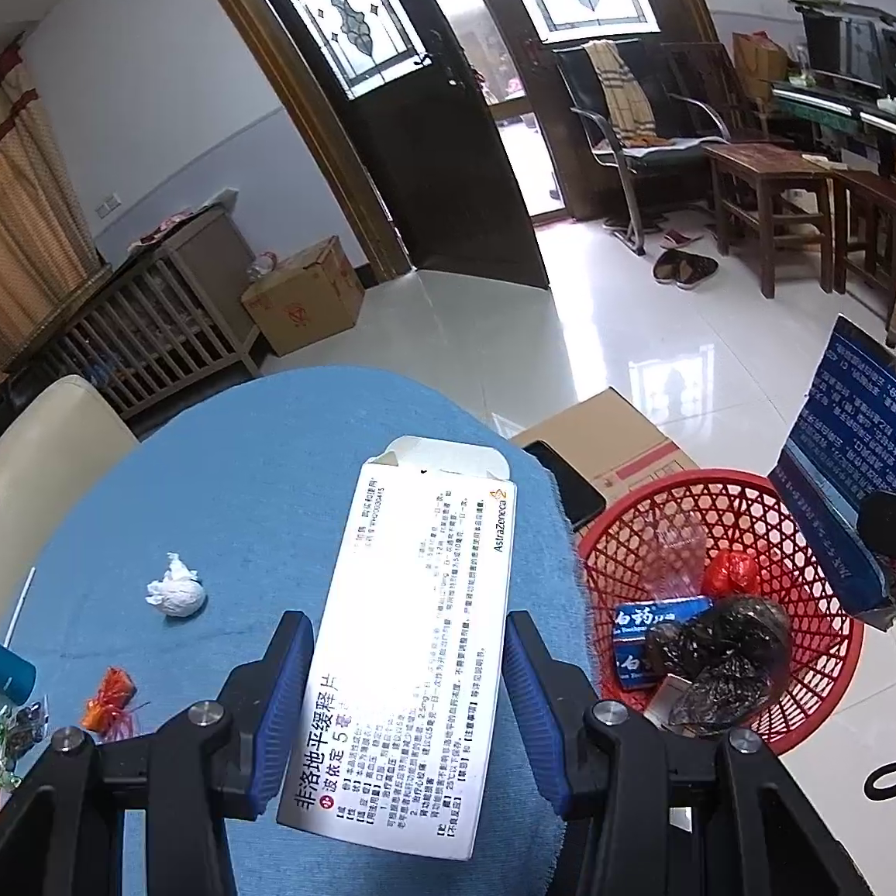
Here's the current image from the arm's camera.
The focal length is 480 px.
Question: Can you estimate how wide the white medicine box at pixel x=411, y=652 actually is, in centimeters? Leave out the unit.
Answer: 4.0

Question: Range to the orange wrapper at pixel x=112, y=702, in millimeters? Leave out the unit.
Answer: 345

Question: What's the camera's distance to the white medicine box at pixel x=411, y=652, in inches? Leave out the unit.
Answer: 3.9

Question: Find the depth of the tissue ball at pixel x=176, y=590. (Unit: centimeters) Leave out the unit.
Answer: 37.7

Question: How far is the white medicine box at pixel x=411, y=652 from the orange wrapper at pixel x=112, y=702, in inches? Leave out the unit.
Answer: 15.4

